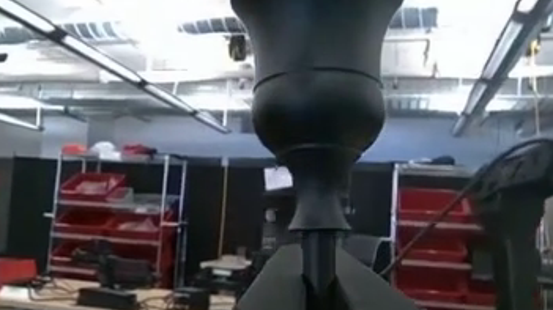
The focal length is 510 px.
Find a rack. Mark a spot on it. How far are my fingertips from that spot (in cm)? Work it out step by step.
Where the fingertips would meet: at (314, 272), depth ≈ 11.0 cm
Rack: at (103, 211), depth ≈ 488.3 cm
Ahead = object depth - fingertip depth = 488.3 - 11.0 = 477.3 cm
Right of the fingertips ≈ -158.1 cm
Down from the fingertips ≈ 24.9 cm
Distance = √(ahead² + right² + down²) = √(477.3² + (-158.1)² + 24.9²) = 503.4 cm
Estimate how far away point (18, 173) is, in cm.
511.5
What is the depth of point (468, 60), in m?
4.26
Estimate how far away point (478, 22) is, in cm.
376.0
